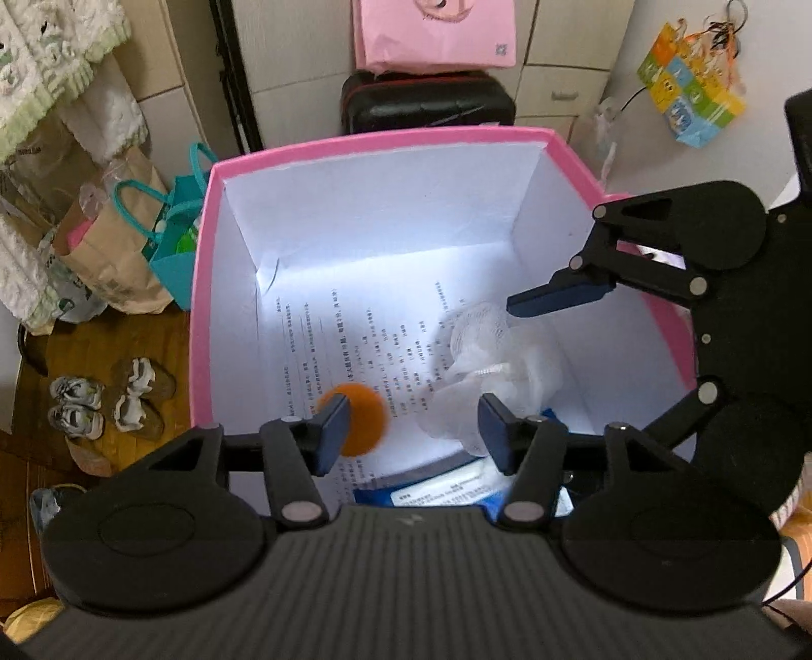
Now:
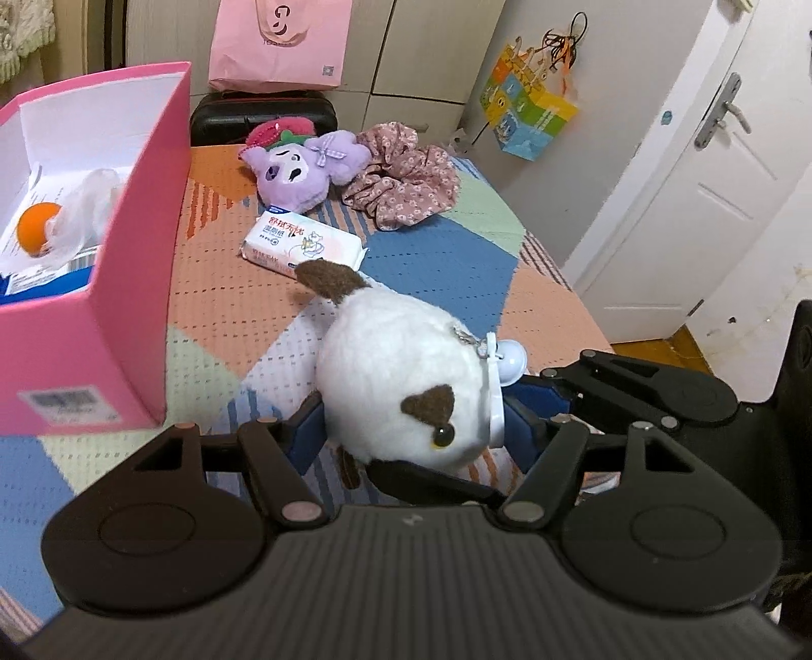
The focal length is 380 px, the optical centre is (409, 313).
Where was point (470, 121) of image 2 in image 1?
[617, 88]
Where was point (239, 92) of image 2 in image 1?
[397, 73]
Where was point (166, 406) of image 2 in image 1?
hidden
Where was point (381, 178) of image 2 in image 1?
hidden
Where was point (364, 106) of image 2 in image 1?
[518, 77]
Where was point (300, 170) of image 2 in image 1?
hidden
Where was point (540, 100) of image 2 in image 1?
[717, 96]
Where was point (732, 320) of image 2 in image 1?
out of view
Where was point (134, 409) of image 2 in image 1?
hidden
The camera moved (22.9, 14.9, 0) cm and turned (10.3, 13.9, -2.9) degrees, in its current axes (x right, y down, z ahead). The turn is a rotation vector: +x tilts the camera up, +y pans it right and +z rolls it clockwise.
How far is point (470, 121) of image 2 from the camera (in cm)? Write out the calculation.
In image 1: (617, 88)
Lens distortion: too large to triangulate
Estimated depth ~ 112.7 cm
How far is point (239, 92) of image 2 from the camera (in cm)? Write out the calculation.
In image 1: (397, 73)
Lens distortion: too large to triangulate
Estimated depth ~ 71.3 cm
